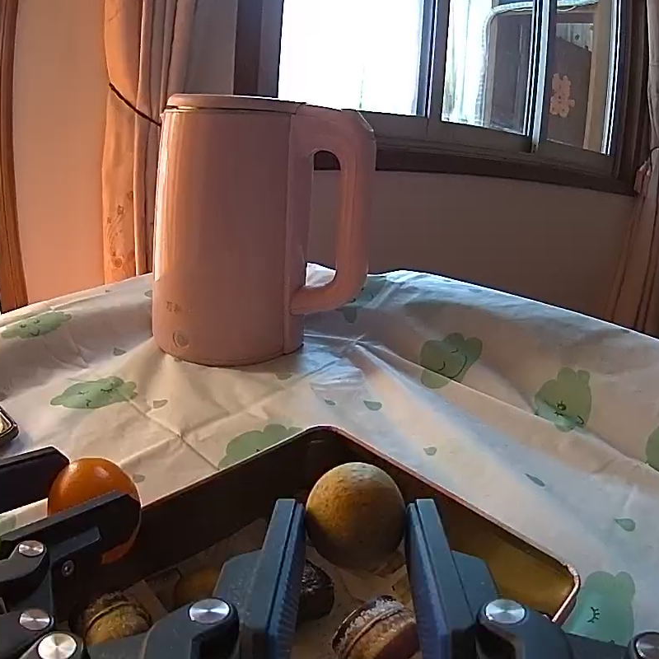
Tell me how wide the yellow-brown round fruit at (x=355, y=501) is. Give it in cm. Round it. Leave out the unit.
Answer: 2
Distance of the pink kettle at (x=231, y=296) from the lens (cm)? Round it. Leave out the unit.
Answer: 39
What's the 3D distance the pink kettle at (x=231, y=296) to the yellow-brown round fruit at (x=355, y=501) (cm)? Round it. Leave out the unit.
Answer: 30
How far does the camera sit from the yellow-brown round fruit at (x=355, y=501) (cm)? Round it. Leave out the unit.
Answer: 12
